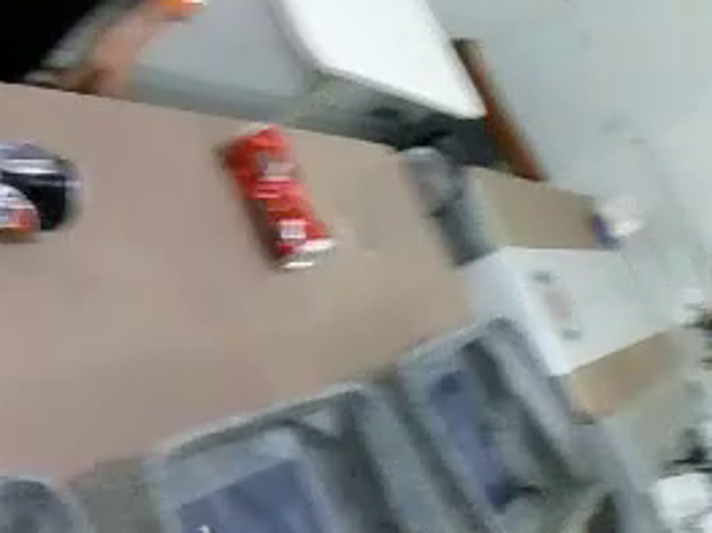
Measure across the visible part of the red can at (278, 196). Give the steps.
Physical span ≈ 12.8 cm
Edges: (247, 132), (311, 261)
Span in the image = √((311 - 247)² + (261 - 132)²) = 144 px
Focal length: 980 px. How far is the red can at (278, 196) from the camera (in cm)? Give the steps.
Distance = focal length × physical span / span in the image = 980 × 12.8 / 144 = 87.1 cm
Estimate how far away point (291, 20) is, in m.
1.181
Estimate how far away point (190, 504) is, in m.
0.604
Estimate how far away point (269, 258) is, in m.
0.849
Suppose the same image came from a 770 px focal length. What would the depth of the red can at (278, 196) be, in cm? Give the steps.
Distance = focal length × physical span / span in the image = 770 × 12.8 / 144 = 68.4 cm
